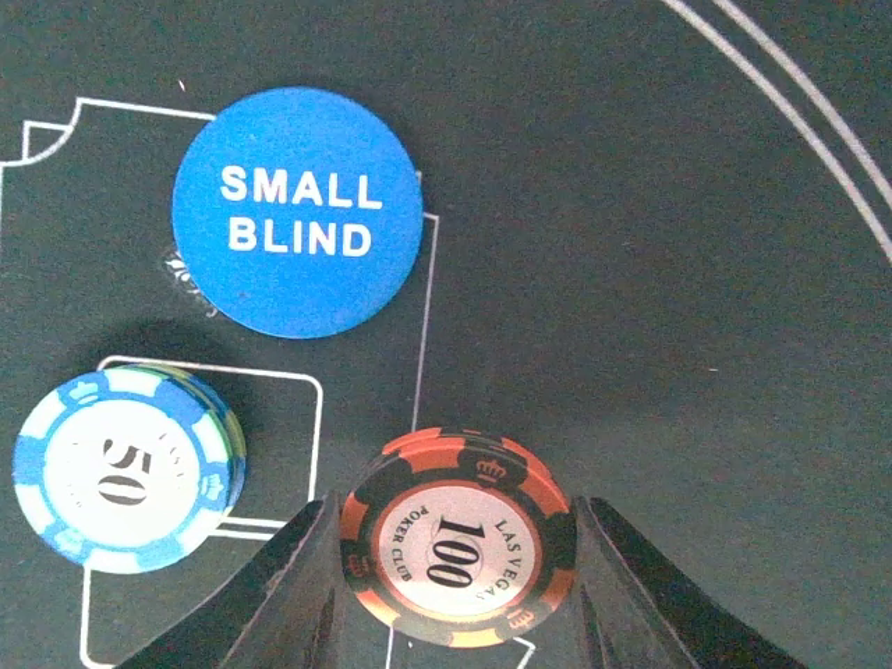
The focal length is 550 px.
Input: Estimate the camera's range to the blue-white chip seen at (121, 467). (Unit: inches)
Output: 4.0
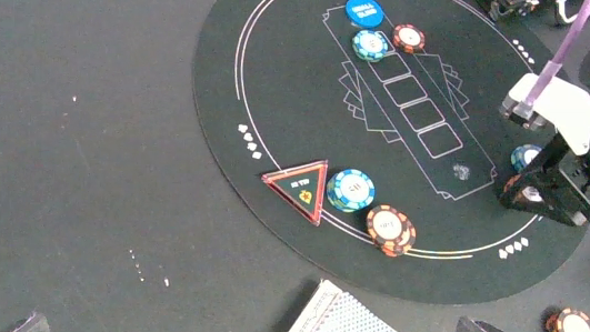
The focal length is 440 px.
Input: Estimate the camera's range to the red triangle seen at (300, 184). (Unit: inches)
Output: 16.6
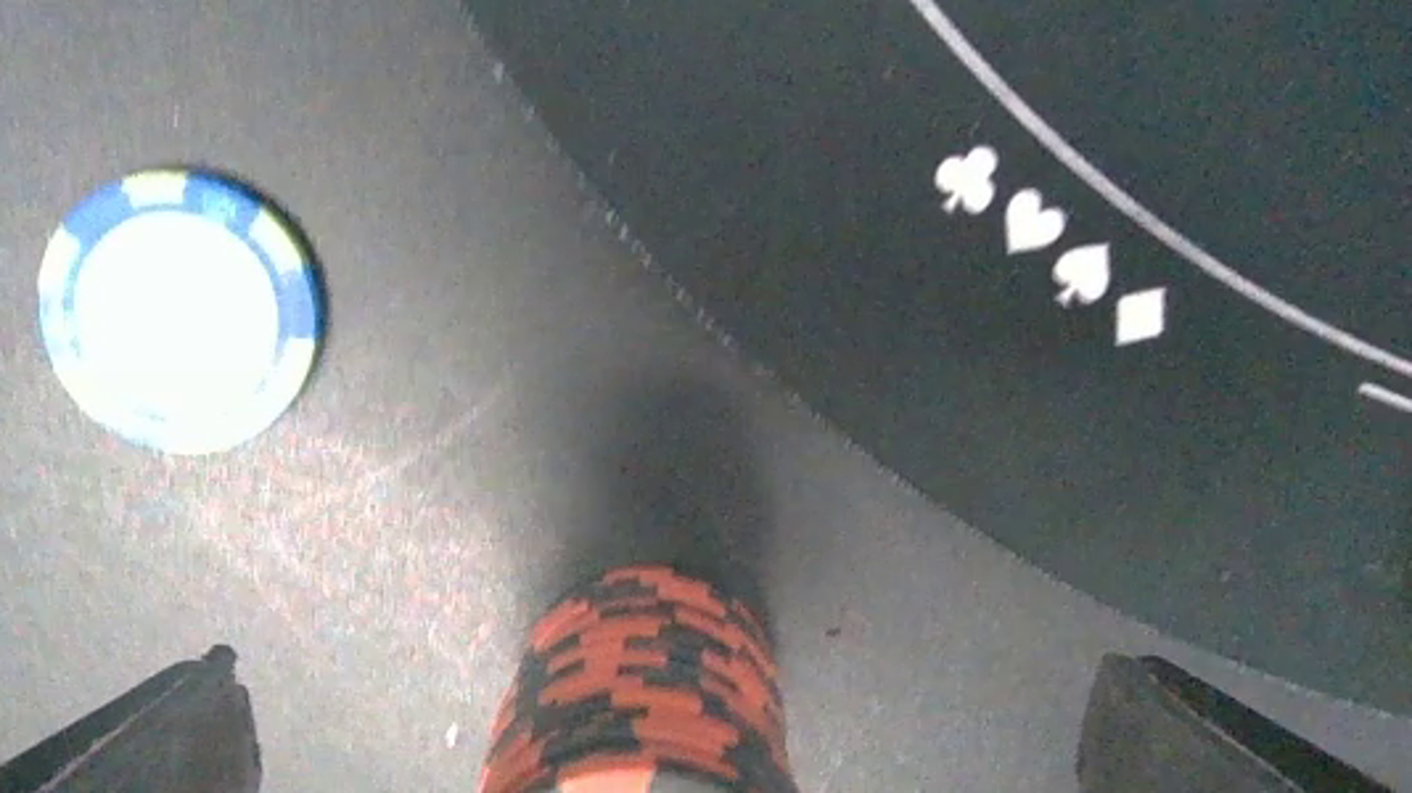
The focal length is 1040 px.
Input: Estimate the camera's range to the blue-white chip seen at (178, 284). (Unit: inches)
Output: 5.8
